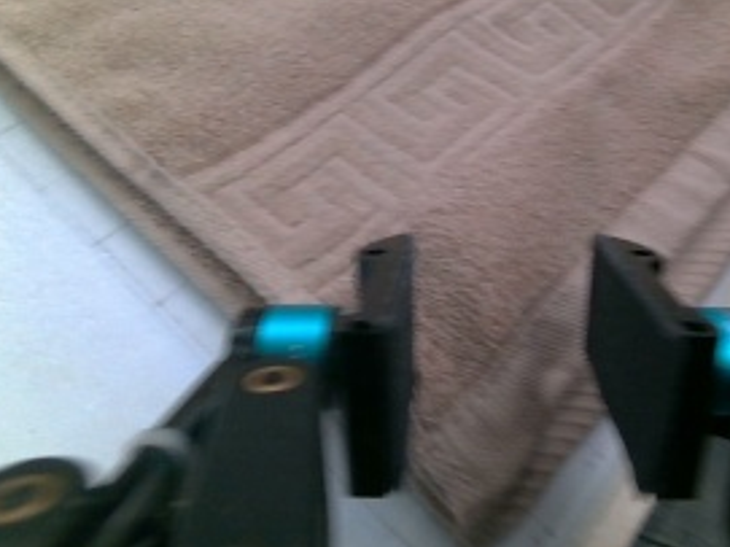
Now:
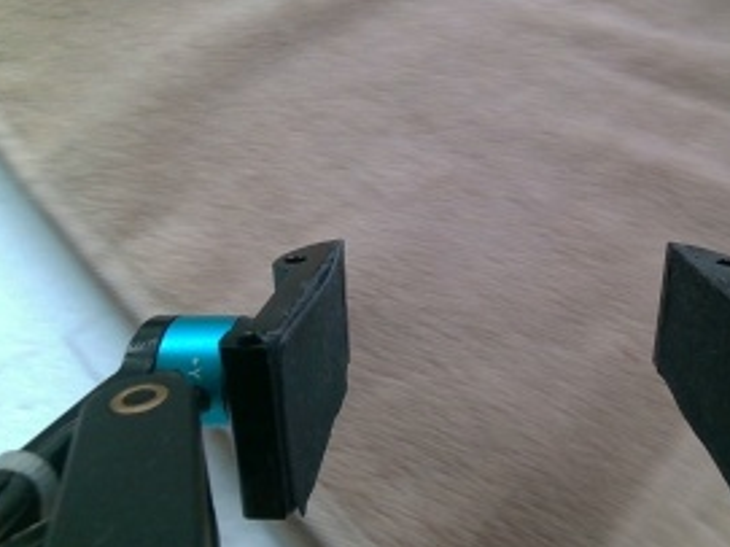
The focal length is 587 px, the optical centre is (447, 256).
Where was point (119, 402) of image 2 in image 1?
on the gripper
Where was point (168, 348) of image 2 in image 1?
on the gripper
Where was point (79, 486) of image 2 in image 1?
on the gripper
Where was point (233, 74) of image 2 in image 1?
out of view
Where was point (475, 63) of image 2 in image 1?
out of view
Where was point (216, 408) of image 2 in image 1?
on the gripper
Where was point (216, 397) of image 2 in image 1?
on the gripper
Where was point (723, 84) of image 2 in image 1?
out of view
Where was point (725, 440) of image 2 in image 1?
on the gripper
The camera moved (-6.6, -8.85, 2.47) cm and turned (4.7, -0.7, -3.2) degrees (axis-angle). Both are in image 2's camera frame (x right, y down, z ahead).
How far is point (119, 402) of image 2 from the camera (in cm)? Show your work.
In image 1: it moves with the camera, so can't triangulate
Estimated depth ≈ 6.4 cm
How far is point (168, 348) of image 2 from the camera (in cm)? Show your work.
In image 1: it moves with the camera, so can't triangulate
Estimated depth ≈ 7.7 cm
